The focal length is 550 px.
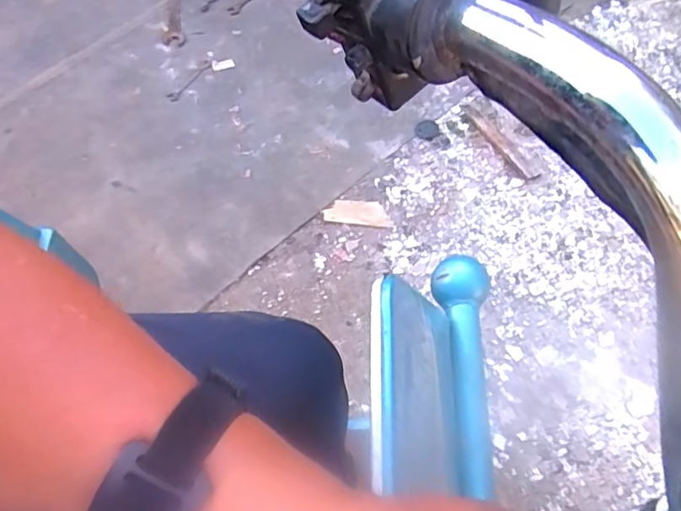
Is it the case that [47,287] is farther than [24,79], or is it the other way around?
[24,79]

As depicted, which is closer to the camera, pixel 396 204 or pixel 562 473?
pixel 562 473

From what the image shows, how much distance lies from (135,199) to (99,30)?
0.55m

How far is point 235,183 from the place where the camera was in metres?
1.27

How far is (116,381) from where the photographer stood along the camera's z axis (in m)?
0.21

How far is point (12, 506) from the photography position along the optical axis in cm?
20.7

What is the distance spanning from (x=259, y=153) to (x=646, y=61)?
38.85 inches

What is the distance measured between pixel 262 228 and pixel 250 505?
3.416ft

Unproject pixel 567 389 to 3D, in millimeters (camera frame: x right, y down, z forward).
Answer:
(427, 253, 1033)

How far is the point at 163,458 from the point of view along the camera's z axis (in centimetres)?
20.2

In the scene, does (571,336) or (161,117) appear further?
(161,117)

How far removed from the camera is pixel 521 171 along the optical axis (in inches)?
49.51

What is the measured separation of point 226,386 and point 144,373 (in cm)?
3.6

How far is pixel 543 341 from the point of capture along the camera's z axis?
3.612ft

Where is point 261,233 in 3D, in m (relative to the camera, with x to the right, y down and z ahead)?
(-0.174, -0.049, 1.215)

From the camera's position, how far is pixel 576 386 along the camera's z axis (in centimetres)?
104.5

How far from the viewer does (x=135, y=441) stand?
0.20m

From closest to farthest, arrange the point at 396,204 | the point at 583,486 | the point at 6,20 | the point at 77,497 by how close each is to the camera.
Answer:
the point at 77,497 → the point at 583,486 → the point at 396,204 → the point at 6,20

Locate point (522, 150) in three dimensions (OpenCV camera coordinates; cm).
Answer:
(42.3, -24.4, 127.5)

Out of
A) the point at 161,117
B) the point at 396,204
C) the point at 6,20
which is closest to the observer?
the point at 396,204

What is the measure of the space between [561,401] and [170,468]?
3.152ft

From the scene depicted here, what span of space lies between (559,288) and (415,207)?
35.1cm

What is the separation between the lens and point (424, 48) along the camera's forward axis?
7.03 inches
